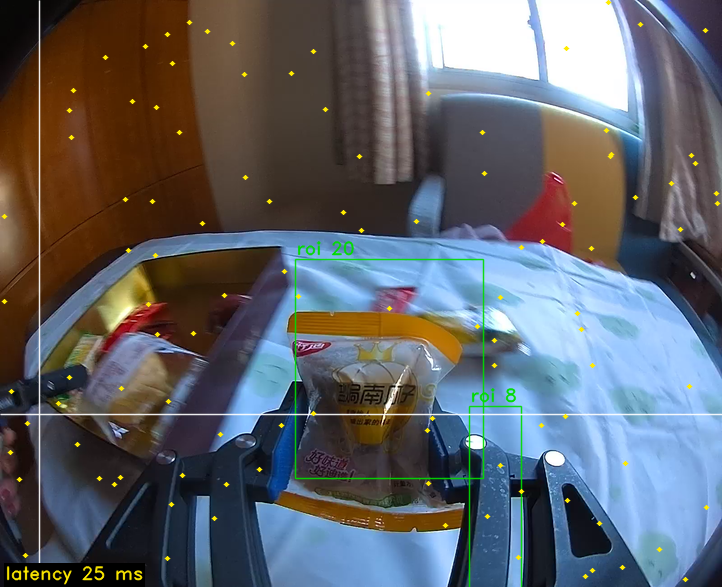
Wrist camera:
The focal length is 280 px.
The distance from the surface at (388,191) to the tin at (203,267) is 107.8 cm.
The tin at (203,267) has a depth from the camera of 34.5 cm.
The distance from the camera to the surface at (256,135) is 124.9 cm.
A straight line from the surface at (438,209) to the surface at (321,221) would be 96.0 cm long.
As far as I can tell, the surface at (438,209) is 61.2 cm from the camera.
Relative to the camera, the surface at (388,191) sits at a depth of 121.8 cm.
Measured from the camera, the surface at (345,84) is 79.1 cm away.
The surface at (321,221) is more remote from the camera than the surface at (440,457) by 137.6 cm.
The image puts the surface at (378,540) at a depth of 11.7 cm.
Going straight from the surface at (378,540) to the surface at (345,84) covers 122.0 cm.
